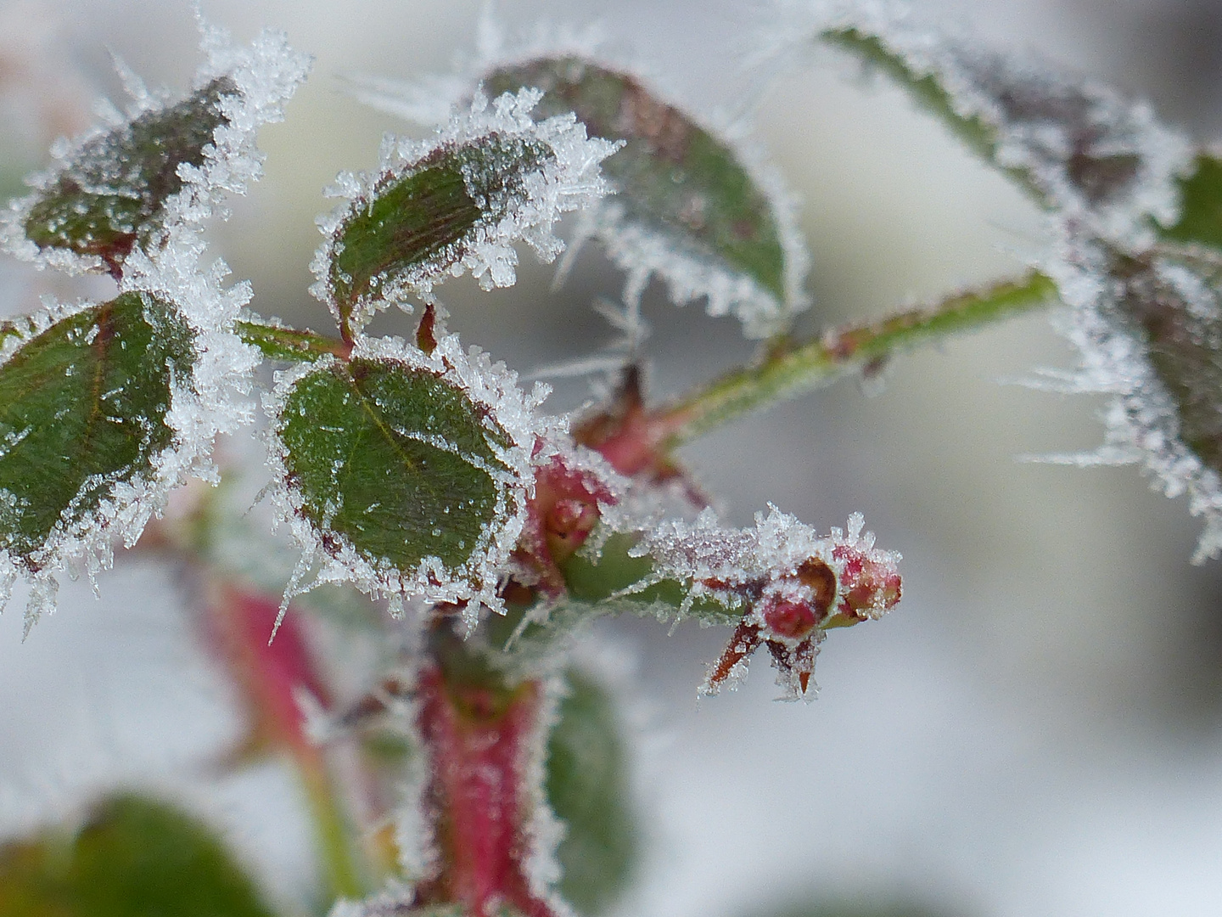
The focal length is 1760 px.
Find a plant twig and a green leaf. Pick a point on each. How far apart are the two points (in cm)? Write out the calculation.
Plant twig: pixel (844, 355), depth ≈ 8.5 cm
Green leaf: pixel (1033, 125), depth ≈ 8.8 cm
Gap in the image plane ≈ 1.5 cm
Depth gap = 8.8 - 8.5 = 0.3 cm
Straight-line distance = sqrt(gap in the image plane^2 + depth gap^2) = sqrt(1.5^2 + 0.3^2) = 1.5 cm
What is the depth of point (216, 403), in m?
0.062
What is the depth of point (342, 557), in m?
0.062
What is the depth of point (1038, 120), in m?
0.089
